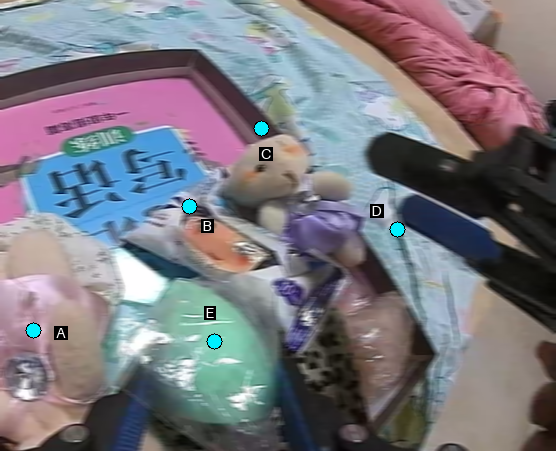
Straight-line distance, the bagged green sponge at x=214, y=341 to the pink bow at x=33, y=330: 5.9cm.
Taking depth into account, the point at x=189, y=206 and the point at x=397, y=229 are 19.1cm apart.
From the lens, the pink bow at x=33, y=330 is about 8.4cm away.
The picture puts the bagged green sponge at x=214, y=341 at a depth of 10.5cm.
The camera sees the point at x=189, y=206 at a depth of 18.0cm.
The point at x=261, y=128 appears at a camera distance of 25.7cm.
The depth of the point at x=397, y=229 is 29.5cm.
